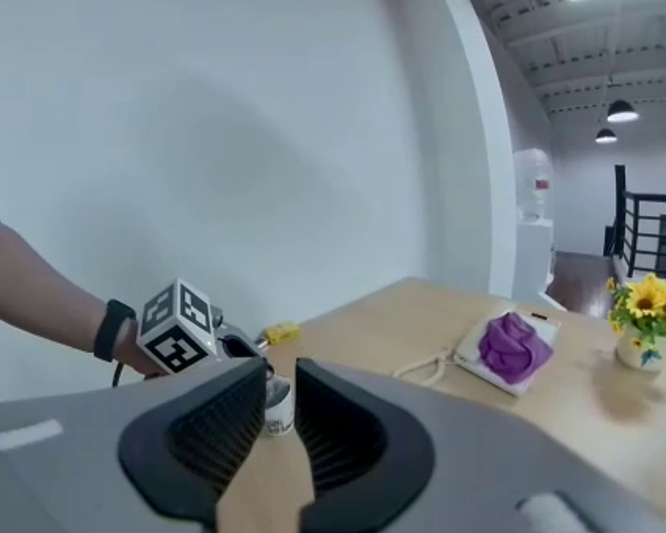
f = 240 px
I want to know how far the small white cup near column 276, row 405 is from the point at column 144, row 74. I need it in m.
0.763 meters.

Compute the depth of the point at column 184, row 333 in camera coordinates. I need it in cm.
21.0 centimeters.

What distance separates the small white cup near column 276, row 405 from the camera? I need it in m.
0.323 meters.

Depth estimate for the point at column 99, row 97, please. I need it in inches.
11.7 inches.

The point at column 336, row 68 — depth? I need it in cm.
66.3 centimeters.

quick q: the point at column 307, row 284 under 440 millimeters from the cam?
No.

